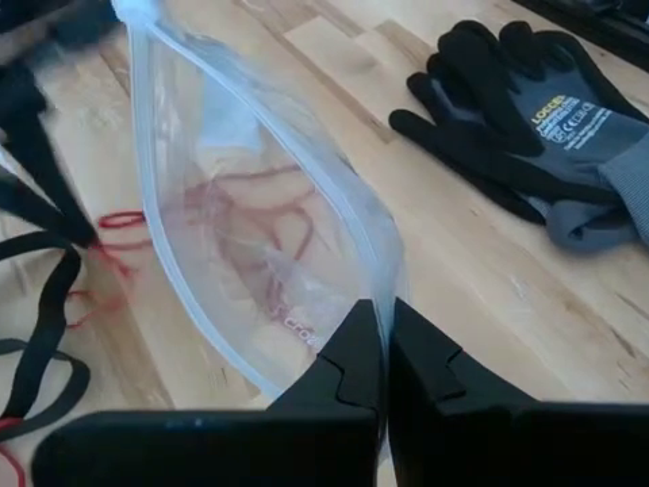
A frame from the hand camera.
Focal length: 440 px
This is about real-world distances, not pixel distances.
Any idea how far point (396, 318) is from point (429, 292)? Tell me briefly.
approx 0.178 m
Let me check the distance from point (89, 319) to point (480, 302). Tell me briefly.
roughly 0.242 m
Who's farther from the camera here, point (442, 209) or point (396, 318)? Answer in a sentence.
Point (442, 209) is the farther one.
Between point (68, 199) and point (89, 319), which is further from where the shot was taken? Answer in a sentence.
Point (89, 319) is the farther one.
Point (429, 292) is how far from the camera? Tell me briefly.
Roughly 0.259 m from the viewpoint.
